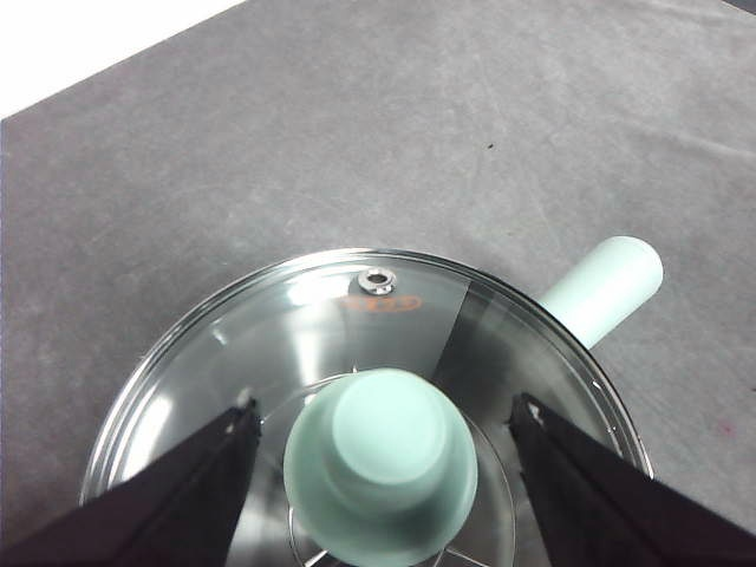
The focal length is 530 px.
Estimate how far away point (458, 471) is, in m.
0.125
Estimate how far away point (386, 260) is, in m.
0.187
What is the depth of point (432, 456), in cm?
11.8
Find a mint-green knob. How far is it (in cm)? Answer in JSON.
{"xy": [382, 467], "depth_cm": 11.5}
